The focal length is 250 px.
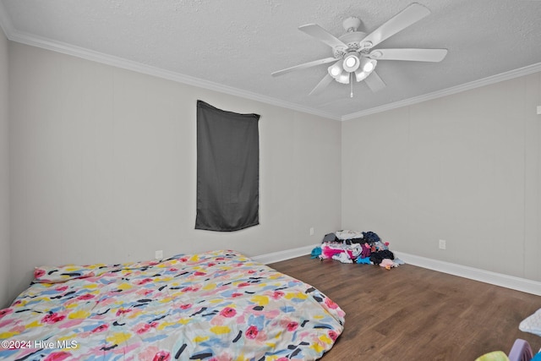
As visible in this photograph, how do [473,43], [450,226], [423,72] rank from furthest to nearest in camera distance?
[450,226] → [423,72] → [473,43]

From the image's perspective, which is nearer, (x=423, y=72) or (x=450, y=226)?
(x=423, y=72)

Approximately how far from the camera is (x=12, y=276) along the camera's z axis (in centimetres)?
219

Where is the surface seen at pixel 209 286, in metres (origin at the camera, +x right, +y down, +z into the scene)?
(-0.53, 0.92, 2.21)

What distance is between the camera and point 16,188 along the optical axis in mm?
2229

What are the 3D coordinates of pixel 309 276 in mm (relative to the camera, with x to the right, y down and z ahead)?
(507, 1243, 3275)

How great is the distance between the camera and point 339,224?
4.82m

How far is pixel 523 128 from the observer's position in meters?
2.90

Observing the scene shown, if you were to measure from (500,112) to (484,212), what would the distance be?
1.23 metres

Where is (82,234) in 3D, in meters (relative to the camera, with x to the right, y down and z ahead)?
(-1.86, 0.53, 2.51)

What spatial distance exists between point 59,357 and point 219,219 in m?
2.15

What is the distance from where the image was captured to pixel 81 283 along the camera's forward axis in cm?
218

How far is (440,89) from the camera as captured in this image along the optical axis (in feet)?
11.4

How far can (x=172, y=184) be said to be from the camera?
3.06 m

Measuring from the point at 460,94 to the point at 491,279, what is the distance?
2382 mm

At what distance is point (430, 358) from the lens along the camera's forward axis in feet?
5.78

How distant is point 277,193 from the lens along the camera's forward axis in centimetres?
399

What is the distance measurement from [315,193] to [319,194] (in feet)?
0.30

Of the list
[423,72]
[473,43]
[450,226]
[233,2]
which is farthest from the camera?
[450,226]

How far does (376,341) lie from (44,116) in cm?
346

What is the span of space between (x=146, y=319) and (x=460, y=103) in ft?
14.0

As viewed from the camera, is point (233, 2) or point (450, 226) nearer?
point (233, 2)
